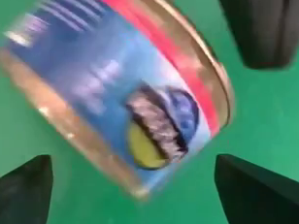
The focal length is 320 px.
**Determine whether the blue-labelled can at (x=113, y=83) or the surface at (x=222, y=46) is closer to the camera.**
The blue-labelled can at (x=113, y=83)

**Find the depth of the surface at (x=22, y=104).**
Roughly 15.1 centimeters

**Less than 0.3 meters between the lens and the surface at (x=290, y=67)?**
Yes

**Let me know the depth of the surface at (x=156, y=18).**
Roughly 8.1 centimeters

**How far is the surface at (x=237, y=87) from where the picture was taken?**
Roughly 17.4 centimeters

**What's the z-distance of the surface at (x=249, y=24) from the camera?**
Roughly 7.6 centimeters

